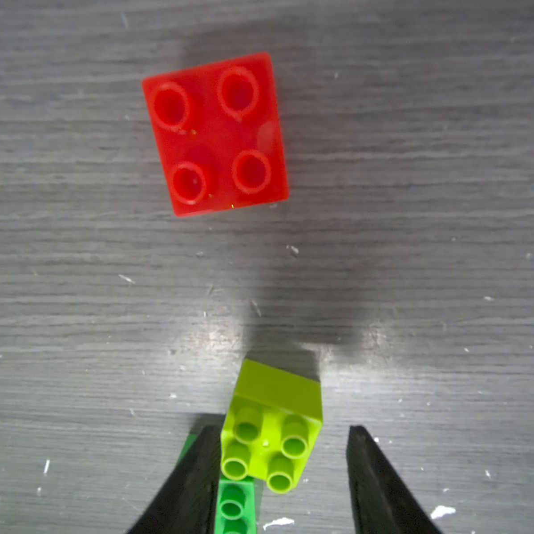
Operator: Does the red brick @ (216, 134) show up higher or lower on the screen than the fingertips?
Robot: higher
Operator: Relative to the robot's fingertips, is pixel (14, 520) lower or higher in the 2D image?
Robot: lower
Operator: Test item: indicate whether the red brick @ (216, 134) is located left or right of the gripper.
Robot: left
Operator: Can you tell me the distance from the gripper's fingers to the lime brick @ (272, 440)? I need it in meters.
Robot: 0.011m
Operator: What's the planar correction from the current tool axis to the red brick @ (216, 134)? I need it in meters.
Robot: left: 0.020m, up: 0.082m
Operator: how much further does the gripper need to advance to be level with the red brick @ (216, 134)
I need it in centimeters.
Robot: 1.8cm
